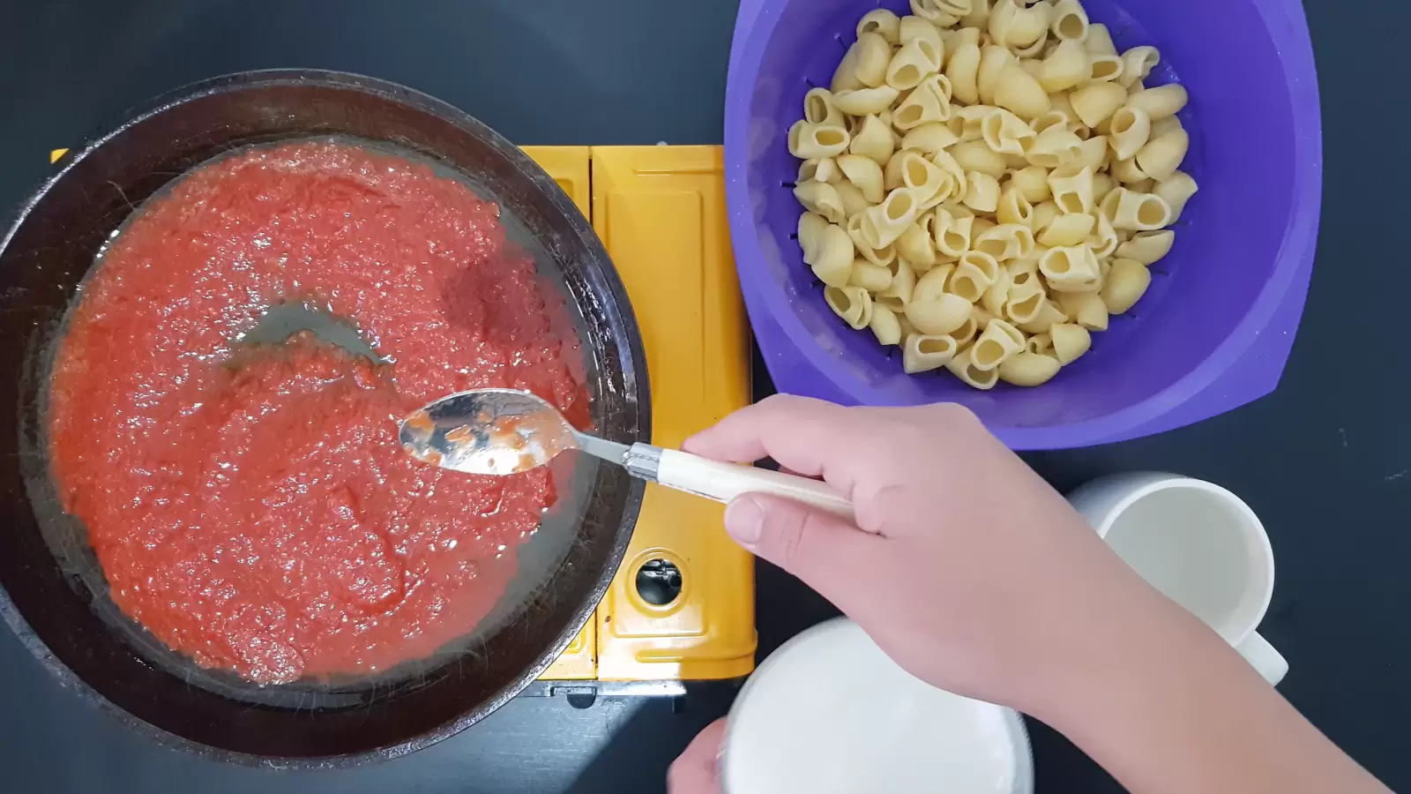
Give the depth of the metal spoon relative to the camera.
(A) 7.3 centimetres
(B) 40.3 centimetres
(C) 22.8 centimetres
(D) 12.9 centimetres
B
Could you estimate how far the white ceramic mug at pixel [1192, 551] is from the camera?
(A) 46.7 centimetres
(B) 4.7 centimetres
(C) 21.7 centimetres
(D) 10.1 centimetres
A
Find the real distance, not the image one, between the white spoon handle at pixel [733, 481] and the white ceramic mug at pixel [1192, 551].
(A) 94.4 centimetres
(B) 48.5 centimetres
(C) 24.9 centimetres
C
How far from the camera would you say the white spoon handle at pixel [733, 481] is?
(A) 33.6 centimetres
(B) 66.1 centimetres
A
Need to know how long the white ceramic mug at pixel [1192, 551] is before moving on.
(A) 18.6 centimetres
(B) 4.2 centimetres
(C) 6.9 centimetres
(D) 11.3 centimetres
D
